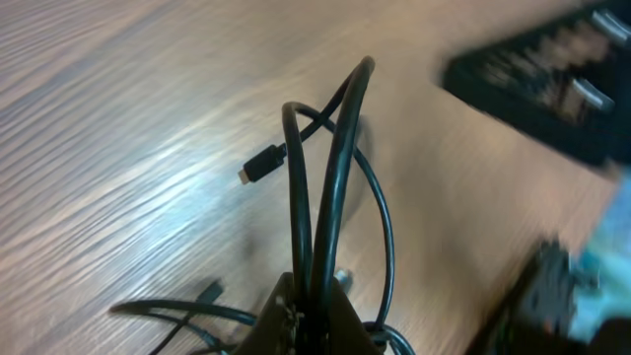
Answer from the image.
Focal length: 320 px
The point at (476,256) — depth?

The camera is separated from the point at (476,256) by 373 mm.

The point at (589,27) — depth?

The camera is separated from the point at (589,27) by 114 mm.

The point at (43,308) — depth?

The camera is separated from the point at (43,308) by 240 mm.

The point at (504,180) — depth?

The camera is separated from the point at (504,180) by 411 mm.

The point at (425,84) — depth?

The camera is separated from the point at (425,84) by 402 mm.

